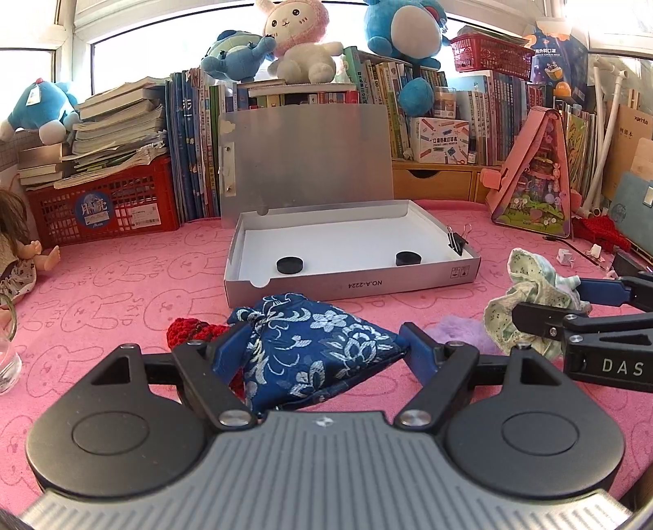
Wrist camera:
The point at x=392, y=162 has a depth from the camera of 58 cm.
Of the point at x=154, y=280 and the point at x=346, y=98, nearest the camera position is the point at x=154, y=280.
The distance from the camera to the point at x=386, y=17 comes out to 48 cm.
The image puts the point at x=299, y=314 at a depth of 14 cm.
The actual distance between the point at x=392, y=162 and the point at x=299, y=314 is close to 51 cm.
